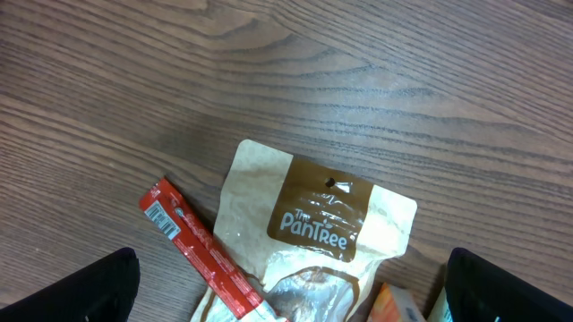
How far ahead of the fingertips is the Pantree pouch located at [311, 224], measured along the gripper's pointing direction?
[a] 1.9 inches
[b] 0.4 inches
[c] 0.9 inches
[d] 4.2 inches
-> [d]
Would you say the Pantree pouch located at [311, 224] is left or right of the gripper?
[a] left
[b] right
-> [b]
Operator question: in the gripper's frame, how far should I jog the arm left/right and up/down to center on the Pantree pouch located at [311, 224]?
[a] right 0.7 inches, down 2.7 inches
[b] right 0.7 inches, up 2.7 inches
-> [a]
